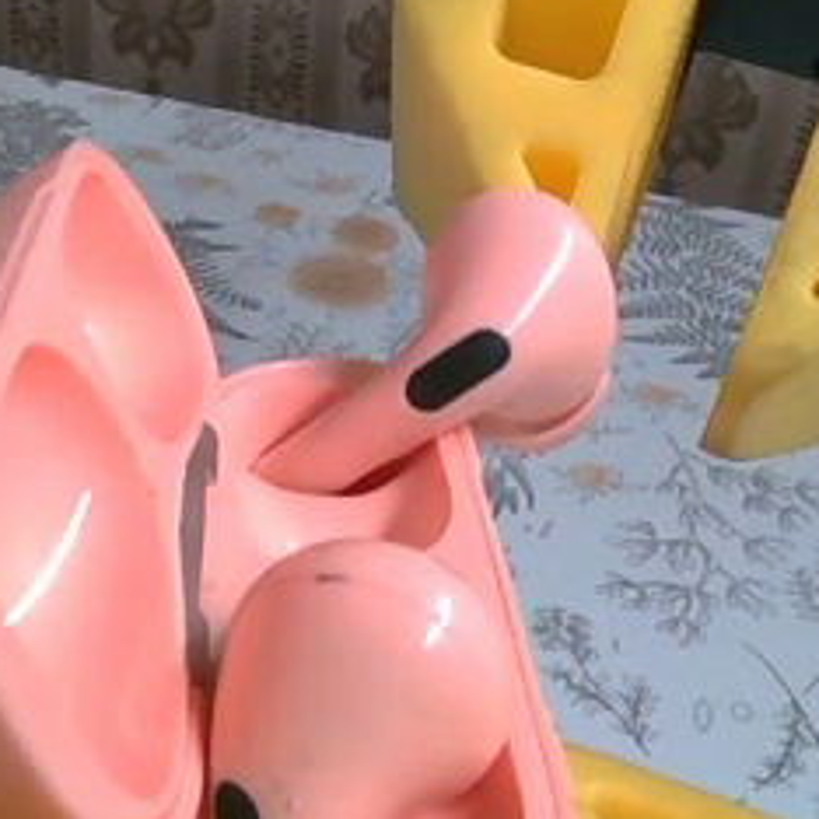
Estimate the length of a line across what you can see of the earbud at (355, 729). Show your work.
Actual size ≈ 1.4 cm
Edges: (211, 729), (505, 729)
Size in pixels = 505 - 211 = 294 px
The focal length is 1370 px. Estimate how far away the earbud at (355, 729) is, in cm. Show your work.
Depth = focal length × actual size / size in pixels = 1370 × 1.4 / 294 = 6.5 cm
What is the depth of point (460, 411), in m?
0.092
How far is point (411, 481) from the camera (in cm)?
8.7
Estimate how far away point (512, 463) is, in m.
0.455
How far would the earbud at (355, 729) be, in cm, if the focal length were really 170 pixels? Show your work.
Depth = focal length × actual size / size in pixels = 170 × 1.4 / 294 = 0.8 cm
